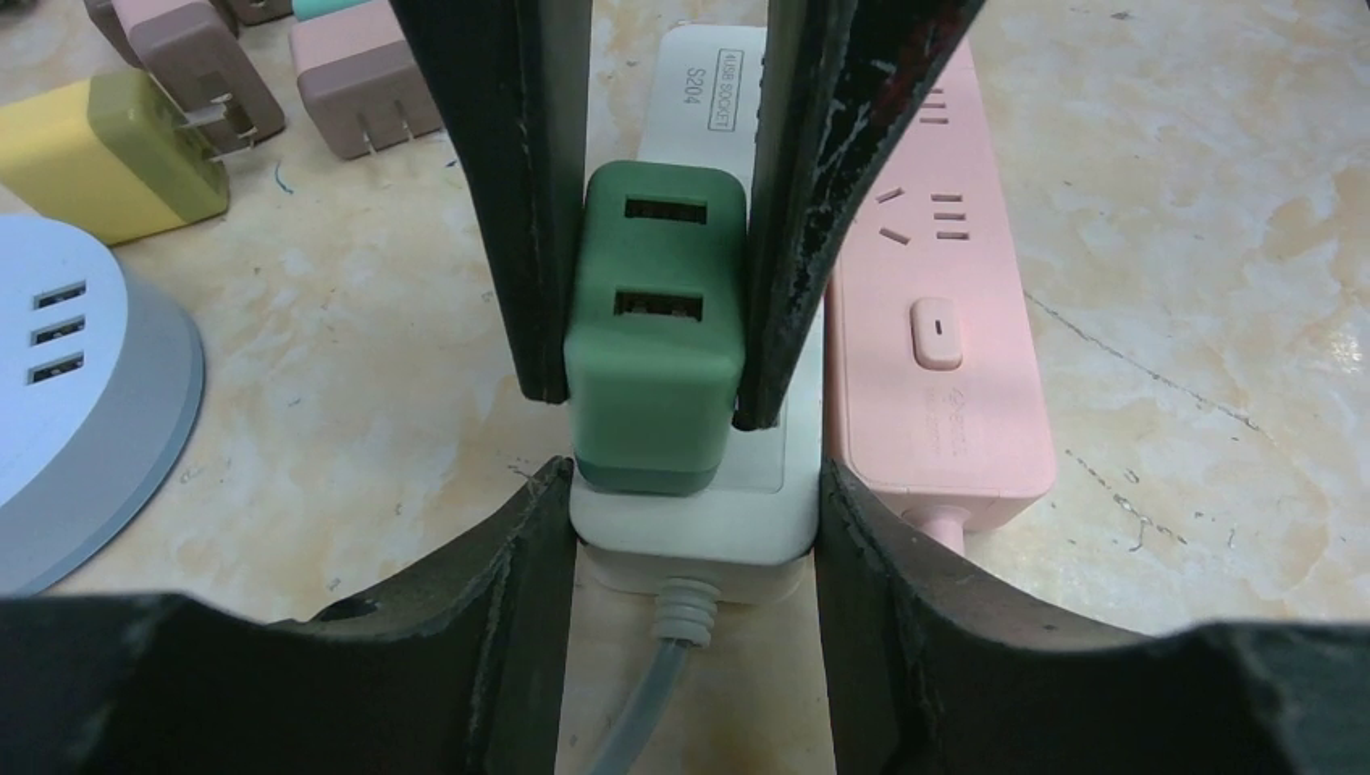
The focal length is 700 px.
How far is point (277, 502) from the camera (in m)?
0.177
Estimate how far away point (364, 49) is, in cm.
22.3
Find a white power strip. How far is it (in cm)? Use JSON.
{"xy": [102, 356], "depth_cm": 16.7}
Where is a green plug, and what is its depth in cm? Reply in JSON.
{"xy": [653, 338], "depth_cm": 9.4}
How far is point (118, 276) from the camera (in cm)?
17.9
